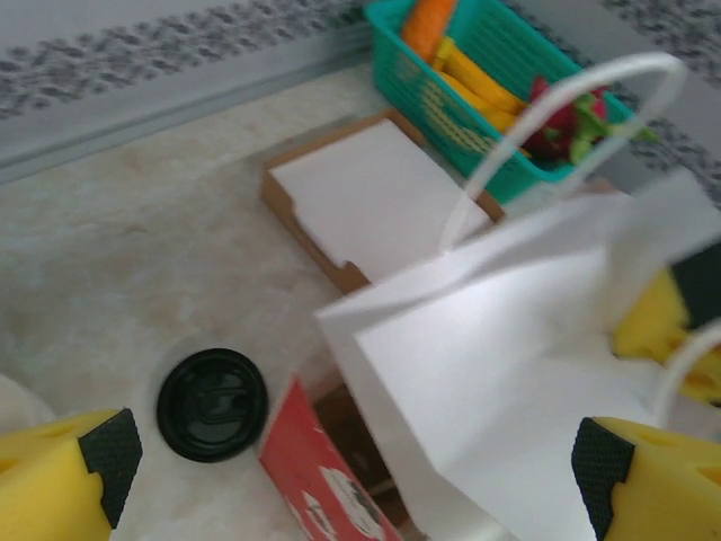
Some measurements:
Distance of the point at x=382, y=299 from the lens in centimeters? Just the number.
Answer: 17.4
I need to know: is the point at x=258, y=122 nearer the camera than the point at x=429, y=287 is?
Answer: no
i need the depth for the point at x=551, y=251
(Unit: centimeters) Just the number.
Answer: 19.2
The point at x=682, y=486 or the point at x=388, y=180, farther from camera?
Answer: point at x=388, y=180
